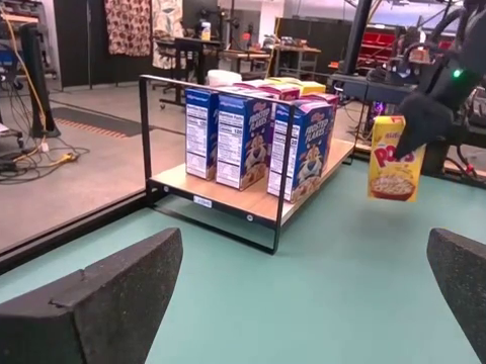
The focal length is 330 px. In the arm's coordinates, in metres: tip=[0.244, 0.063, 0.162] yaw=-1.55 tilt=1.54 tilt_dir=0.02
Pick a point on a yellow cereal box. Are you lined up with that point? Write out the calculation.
Yellow cereal box: pixel (394, 160)
Going straight down, the gripper lands: below the picture
Gap right in the picture ≈ 0.160 m
Gap up in the picture ≈ 0.348 m
Picture right, in the arm's axes = (cos(yaw), sin(yaw)) = (cos(-1.55), sin(-1.55)) = (0.021, -1.000)
Picture up, in the arm's axes = (-sin(yaw), cos(yaw)) = (1.000, 0.021)
Move = gap right × picture right + gap up × picture up = 0.160 × (0.021, -1.000) + 0.348 × (1.000, 0.021) = (0.351, -0.153) m
New position = tip + move = (0.244, 0.063) + (0.351, -0.153) = (0.595, -0.090) m
Distance to move = √(0.351² + (-0.153)²) = 0.383 m
Lined up (within 0.02 m)? 0.383 ≥ 0.02, so no
